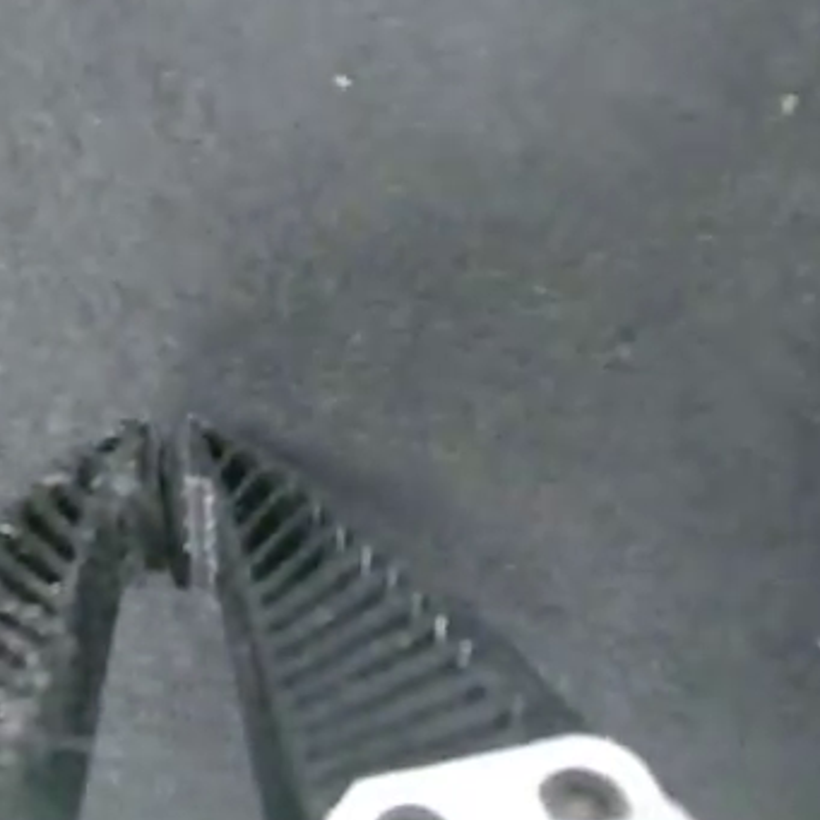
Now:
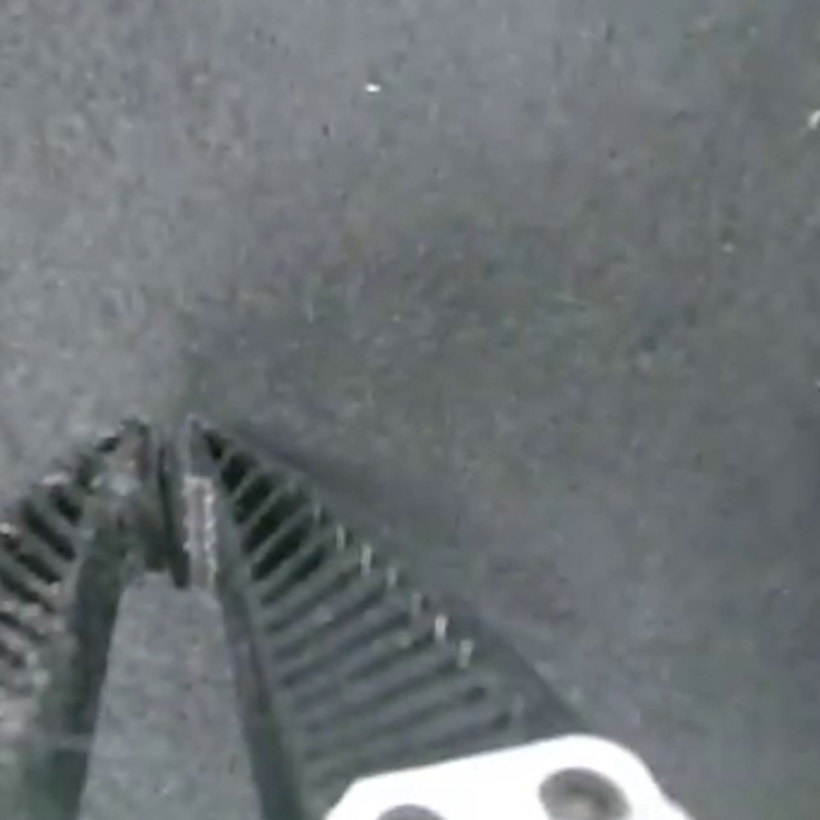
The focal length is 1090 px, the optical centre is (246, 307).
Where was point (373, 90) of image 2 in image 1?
[343, 83]
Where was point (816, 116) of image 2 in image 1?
[790, 102]
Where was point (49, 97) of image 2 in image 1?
[17, 95]
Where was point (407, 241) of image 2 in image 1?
[380, 234]
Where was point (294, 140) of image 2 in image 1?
[264, 134]
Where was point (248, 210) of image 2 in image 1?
[220, 205]
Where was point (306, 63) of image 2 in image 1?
[275, 57]
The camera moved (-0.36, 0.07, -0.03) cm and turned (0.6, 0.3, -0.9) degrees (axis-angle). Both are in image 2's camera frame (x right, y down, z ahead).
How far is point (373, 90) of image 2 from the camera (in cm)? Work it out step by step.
Same point in image 1: (343, 83)
Lens distortion: small
With the camera's turn undone = (343, 83) rotated by (-0.6, -0.3, 0.9) degrees = (340, 96)
Shift in x = 340 - 373 = -33 px
Pixels from centre = 340 - 246 = 94 px
Depth = (focal length · move right - pixels from centre · move ahead) / shift = (1090 · (-0.36) - 94 · (-0.03)) / (-33) = (-392.4 - (-2.82)) / (-33) = -389.58 / (-33) = 11.8 cm
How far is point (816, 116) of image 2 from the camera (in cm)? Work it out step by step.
Same point in image 1: (790, 102)
Lens distortion: small
With the camera's turn undone = (790, 102) rotated by (-0.6, -0.3, 0.9) degrees = (785, 123)
Shift in x = 785 - 816 = -31 px
Pixels from centre = 785 - 246 = 539 px
Depth = (focal length · move right - pixels from centre · move ahead) / shift = (1090 · (-0.36) - 539 · (-0.03)) / (-31) = (-392.4 - (-16.17)) / (-31) = -376.23 / (-31) = 12.1 cm
